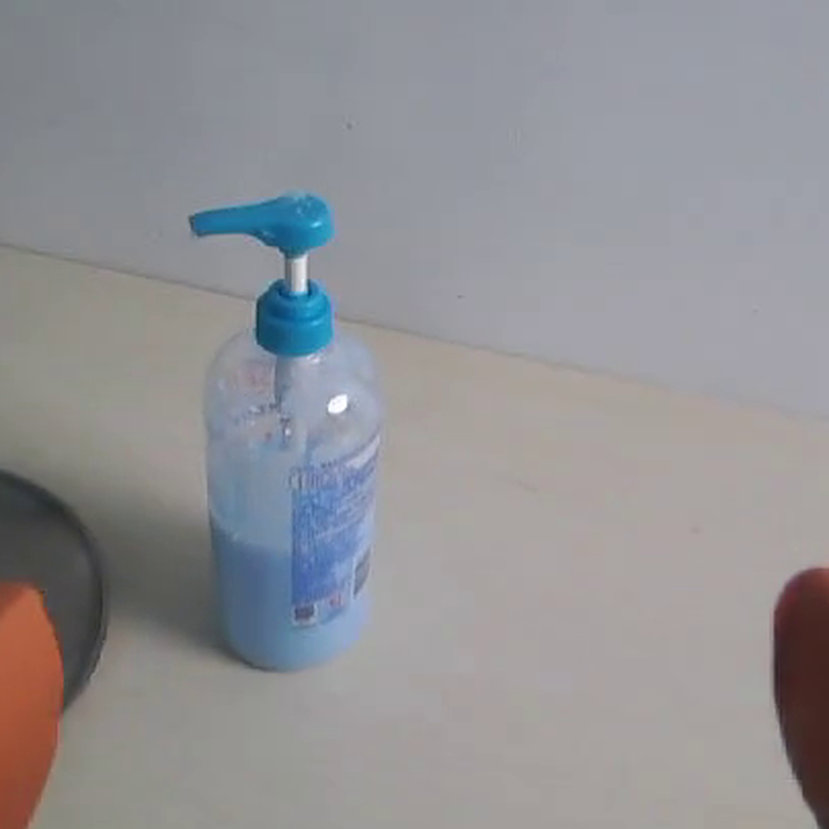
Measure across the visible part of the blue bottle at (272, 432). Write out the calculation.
Physical size ~ 8.2 cm
Edges: (207, 437), (381, 426)
Size in pixels = sqrt((381 - 207)**2 + (437 - 426)**2) = 174 px
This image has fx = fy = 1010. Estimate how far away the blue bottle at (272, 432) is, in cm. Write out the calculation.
Distance = focal length * physical size / size in pixels = 1010 * 8.2 / 174 = 47.6 cm
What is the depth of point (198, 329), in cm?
79.2
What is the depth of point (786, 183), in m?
0.644
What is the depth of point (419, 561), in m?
0.621
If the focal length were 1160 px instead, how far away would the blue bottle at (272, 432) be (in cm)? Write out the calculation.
Distance = focal length * physical size / size in pixels = 1160 * 8.2 / 174 = 54.7 cm
